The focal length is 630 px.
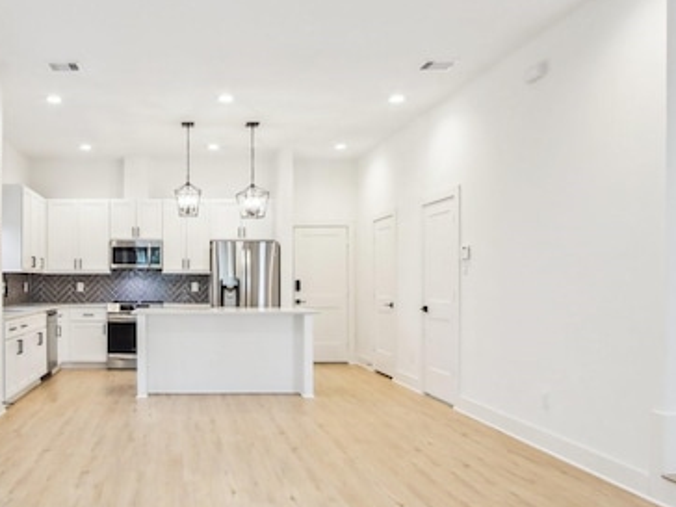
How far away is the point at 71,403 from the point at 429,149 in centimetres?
456

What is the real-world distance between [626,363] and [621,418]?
0.34 metres

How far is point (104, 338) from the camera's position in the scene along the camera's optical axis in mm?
8275

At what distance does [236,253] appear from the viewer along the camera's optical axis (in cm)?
874

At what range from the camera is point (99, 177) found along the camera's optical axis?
9.00m

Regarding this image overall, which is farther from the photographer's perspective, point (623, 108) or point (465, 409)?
point (465, 409)

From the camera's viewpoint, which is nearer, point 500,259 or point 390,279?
point 500,259

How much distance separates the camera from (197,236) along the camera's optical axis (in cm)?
880

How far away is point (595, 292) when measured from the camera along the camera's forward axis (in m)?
4.34

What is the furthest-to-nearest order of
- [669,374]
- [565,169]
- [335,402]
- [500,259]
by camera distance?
1. [335,402]
2. [500,259]
3. [565,169]
4. [669,374]

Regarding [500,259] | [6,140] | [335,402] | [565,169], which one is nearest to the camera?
[565,169]

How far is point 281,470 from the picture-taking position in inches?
162

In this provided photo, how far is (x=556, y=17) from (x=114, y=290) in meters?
6.70

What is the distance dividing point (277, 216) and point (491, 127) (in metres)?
3.96

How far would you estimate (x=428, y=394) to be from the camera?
6.93 m

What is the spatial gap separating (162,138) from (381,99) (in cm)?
302

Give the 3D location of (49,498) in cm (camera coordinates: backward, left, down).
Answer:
(-342, 163, 139)

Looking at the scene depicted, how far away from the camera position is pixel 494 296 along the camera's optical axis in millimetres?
5590

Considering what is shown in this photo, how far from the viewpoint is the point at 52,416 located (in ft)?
17.7

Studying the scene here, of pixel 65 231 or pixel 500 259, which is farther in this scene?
pixel 65 231

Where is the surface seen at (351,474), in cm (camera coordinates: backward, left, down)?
(-412, -7, 139)

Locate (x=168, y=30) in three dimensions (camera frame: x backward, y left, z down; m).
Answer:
(-4.45, 1.25, -1.64)

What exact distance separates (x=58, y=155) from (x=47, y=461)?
5837mm
